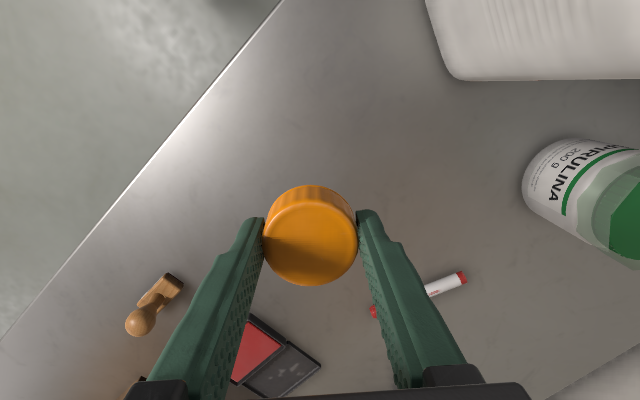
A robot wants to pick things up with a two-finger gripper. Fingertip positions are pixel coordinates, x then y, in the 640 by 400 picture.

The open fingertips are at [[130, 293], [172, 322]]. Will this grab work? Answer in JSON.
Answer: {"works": true}

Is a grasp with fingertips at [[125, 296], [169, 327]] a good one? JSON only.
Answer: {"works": true}

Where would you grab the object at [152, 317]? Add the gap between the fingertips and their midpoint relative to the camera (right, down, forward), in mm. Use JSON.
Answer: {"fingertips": [[129, 300], [165, 324]], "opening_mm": 52, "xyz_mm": [-212, 139, 386]}

